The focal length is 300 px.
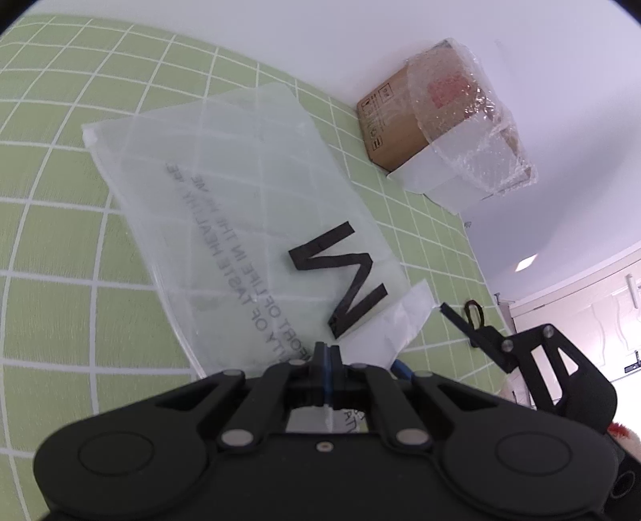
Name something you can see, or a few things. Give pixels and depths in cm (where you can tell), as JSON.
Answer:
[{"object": "green grid mat", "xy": [60, 200]}, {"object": "bag", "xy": [240, 209], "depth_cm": 18.0}, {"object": "wrapped box", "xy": [436, 120], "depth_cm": 25.5}]

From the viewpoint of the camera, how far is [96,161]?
121 millimetres

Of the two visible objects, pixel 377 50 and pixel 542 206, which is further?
pixel 542 206

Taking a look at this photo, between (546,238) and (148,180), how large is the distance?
49.61 inches

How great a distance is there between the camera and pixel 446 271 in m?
0.34

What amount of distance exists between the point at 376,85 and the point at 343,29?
97 mm

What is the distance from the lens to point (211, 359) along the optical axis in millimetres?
135

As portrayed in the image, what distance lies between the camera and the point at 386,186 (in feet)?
1.05

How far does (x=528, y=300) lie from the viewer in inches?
93.27

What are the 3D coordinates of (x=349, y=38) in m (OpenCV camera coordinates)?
(0.023, -0.270, 0.253)

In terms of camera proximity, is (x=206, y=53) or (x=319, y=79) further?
(x=319, y=79)

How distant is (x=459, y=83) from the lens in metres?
0.22

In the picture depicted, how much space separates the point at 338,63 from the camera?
285mm

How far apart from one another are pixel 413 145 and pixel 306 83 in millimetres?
153

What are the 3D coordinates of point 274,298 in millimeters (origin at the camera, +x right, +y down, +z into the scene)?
(-33, 12, 173)

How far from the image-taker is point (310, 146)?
0.840 ft

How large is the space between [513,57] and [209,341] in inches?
18.79

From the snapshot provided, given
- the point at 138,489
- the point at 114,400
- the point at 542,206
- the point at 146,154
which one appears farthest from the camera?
the point at 542,206
